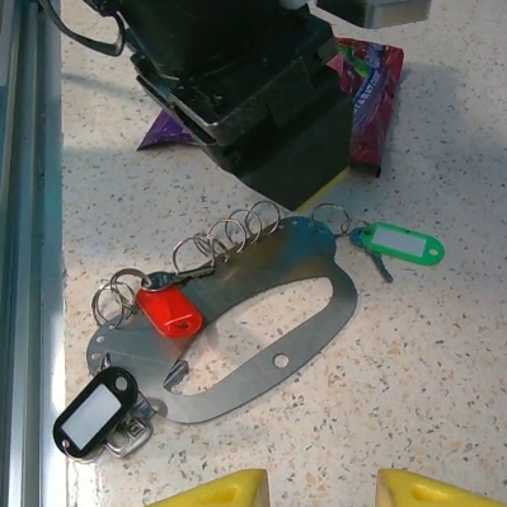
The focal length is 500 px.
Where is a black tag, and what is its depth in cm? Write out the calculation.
Position in the image: (83, 426)
Endpoints: (62, 451), (129, 373)
Size in the image = sqrt((129 - 62)**2 + (451 - 373)**2) = 103 px
Actual size ~ 4.5 cm
Distance = focal length * actual size / size in the image = 500 * 4.5 / 103 = 21.8 cm
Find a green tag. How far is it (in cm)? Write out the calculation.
Position in the image: (383, 238)
Endpoints: (361, 233), (443, 254)
Size in the image = sqrt((443 - 361)**2 + (254 - 233)**2) = 85 px
Actual size ~ 4.9 cm
Distance = focal length * actual size / size in the image = 500 * 4.9 / 85 = 28.8 cm
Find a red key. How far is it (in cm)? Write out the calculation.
Position in the image: (165, 305)
Endpoints: (148, 287), (192, 336)
Size in the image = sqrt((192 - 148)**2 + (336 - 287)**2) = 66 px
Actual size ~ 3.5 cm
Distance = focal length * actual size / size in the image = 500 * 3.5 / 66 = 26.5 cm
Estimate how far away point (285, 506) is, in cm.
21.1
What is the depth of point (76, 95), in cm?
37.6
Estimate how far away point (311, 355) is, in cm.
25.2
